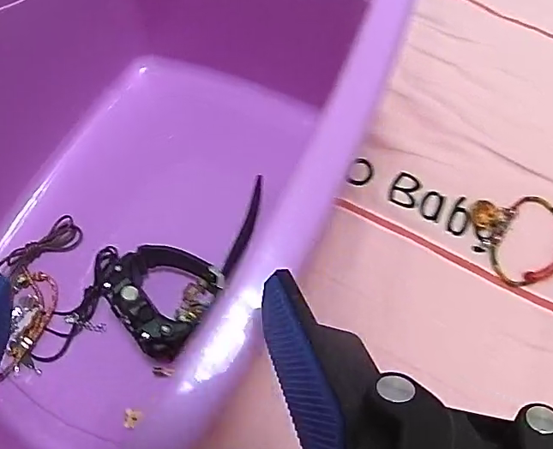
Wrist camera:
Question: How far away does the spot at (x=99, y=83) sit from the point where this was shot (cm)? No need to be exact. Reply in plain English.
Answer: In camera coordinates, the spot at (x=99, y=83) has a depth of 39 centimetres.

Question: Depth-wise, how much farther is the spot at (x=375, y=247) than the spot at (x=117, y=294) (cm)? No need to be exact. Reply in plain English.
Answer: The additional distance from the camera to the spot at (x=375, y=247), beyond the spot at (x=117, y=294), is 6 centimetres.

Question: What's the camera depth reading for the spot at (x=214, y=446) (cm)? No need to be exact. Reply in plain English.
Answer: Seen from the camera, the spot at (x=214, y=446) lies at a depth of 29 centimetres.

